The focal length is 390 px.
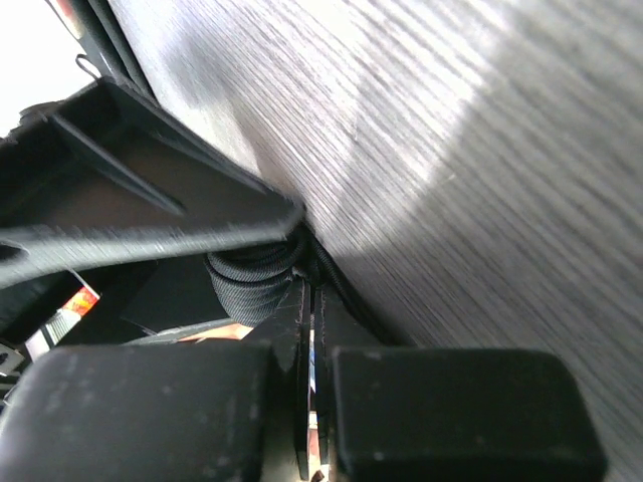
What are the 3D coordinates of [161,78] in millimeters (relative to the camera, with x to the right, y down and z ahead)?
(-94, -94, 228)

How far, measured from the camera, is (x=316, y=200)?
0.115m

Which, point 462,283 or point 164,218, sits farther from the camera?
point 164,218

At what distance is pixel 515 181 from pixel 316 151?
5.5 centimetres

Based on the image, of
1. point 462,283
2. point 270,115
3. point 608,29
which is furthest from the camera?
point 270,115

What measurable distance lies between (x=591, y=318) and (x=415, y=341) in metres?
0.067

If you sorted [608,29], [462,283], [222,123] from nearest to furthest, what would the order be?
[608,29] < [462,283] < [222,123]

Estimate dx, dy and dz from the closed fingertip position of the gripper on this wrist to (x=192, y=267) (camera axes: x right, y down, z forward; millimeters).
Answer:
(-56, -6, 28)

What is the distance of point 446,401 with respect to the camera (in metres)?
0.032

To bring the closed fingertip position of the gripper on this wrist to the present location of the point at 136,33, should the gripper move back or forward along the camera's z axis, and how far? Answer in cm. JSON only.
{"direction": "forward", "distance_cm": 6.3}

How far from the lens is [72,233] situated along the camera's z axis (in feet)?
0.358

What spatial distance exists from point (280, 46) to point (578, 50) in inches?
2.31

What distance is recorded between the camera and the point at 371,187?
8.0 cm

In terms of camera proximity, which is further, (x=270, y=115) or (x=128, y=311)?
(x=128, y=311)

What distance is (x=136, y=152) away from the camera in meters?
0.131

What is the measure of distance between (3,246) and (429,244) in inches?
4.37

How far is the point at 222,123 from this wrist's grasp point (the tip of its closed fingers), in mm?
77

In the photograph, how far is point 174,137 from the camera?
132 millimetres

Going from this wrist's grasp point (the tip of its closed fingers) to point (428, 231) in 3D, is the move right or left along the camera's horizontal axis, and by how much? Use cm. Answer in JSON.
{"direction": "right", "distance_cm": 2.2}

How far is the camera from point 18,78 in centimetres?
67.7

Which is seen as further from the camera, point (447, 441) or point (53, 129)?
point (53, 129)

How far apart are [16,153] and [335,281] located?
10.5 cm

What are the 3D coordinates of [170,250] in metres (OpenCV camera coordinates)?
(-0.045, 0.003, 0.116)

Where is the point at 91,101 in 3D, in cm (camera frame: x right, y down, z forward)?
(-7.6, -4.6, 12.9)

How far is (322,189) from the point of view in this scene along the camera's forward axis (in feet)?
0.346

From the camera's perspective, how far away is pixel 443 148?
0.179ft
